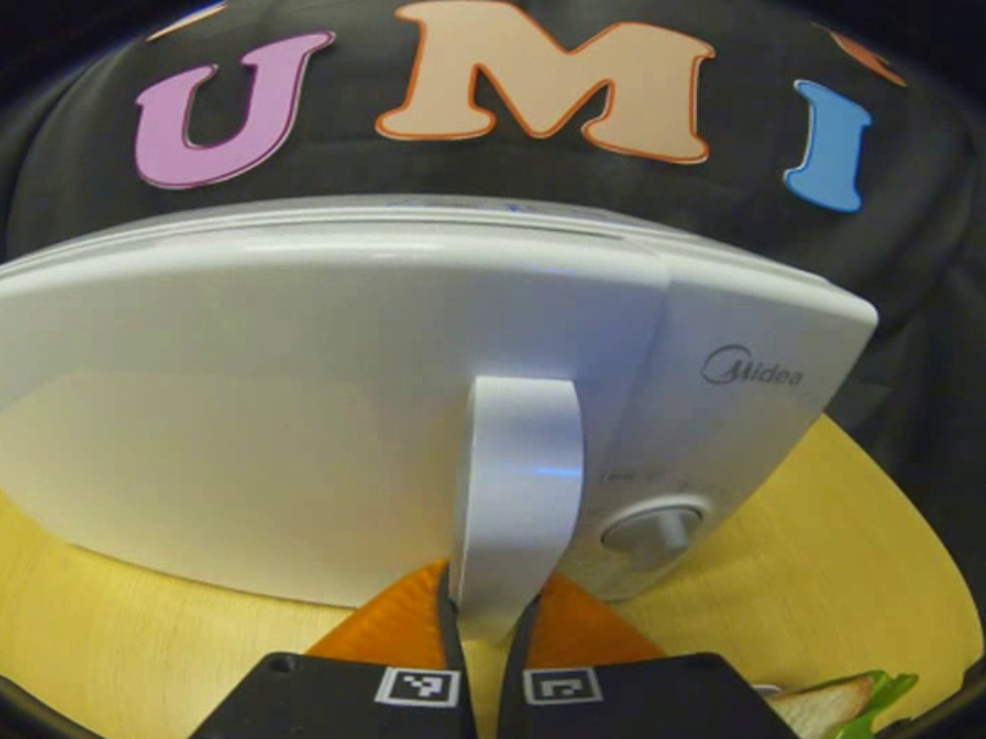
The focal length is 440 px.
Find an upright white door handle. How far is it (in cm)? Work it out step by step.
Location: (517, 476)
Endpoints: (459, 501), (578, 514)
Apparent size = sqrt((578 - 459)**2 + (514 - 501)**2) = 120 px
Actual size ~ 2.5 cm
Distance = focal length * actual size / apparent size = 440 * 2.5 / 120 = 9.2 cm
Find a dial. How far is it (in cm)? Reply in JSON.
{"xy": [657, 527], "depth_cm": 14.3}
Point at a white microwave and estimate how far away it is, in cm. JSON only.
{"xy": [324, 366], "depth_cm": 9.8}
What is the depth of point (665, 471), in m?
0.129
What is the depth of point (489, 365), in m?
0.098
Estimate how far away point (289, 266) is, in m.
0.080
